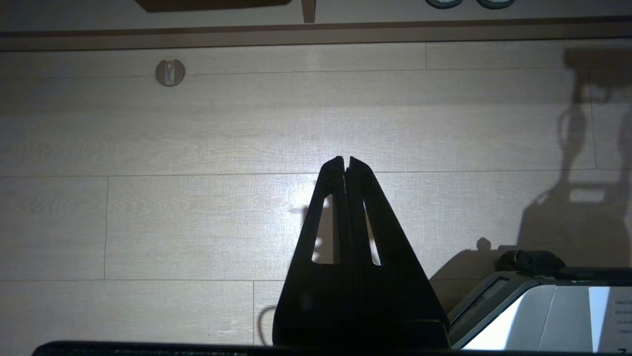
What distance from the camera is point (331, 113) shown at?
2.001 ft

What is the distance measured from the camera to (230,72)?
62.2cm

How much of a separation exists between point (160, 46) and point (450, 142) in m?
0.583

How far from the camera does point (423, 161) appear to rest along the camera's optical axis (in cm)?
59.8

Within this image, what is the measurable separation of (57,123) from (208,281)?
1.423 ft

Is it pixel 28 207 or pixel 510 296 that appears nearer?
pixel 510 296

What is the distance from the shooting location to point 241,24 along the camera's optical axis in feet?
1.814

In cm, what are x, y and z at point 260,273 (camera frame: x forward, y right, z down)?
(58.9, -10.4, 16.6)

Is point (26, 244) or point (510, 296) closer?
point (510, 296)

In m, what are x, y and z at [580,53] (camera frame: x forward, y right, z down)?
(0.605, 0.501, -0.246)

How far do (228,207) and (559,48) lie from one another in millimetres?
695

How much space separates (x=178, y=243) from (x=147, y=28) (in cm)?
38.6

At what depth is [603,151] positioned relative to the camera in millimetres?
591

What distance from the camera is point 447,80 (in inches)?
23.93

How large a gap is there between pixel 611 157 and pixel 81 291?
1.023 m

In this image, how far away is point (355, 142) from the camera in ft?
1.984

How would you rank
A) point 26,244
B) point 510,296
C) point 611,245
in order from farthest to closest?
point 26,244
point 611,245
point 510,296

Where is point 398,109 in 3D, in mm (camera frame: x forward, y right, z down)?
(607, 154, -139)

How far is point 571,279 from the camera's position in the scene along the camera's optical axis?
1.147 ft

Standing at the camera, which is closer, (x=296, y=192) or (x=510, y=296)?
(x=510, y=296)

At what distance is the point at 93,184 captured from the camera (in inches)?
24.27

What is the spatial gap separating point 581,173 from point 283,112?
1.859 feet

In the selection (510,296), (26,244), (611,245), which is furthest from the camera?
(26,244)
